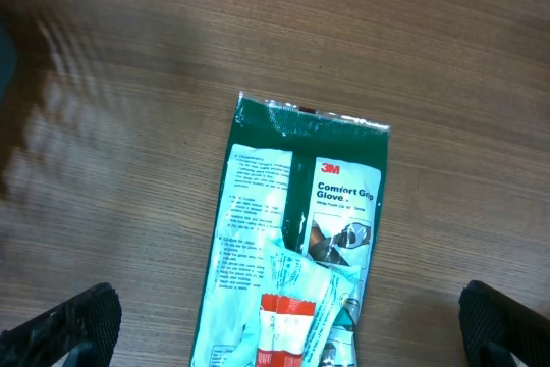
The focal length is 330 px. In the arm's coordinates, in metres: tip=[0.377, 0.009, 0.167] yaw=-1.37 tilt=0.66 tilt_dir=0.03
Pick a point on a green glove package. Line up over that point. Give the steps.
Green glove package: at (298, 210)
Spot straight below the gripper: (266, 270)
Offset right in the image ≈ 0.027 m
Offset up in the image ≈ 0.046 m
Image right, in the arm's axes = (cos(yaw), sin(yaw)) = (cos(-1.37), sin(-1.37)) = (0.199, -0.980)
Image up, in the arm's axes = (-sin(yaw), cos(yaw)) = (0.980, 0.199)
Move = offset right × image right + offset up × image up = 0.027 × (0.199, -0.980) + 0.046 × (0.980, 0.199) = (0.050, -0.017) m
Target = tip + move = (0.377, 0.009) + (0.050, -0.017) = (0.427, -0.008) m
Distance to move = √(0.050² + (-0.017)²) = 0.053 m
Lined up before moving (within 0.02 m)? 0.053 ≥ 0.02, so no
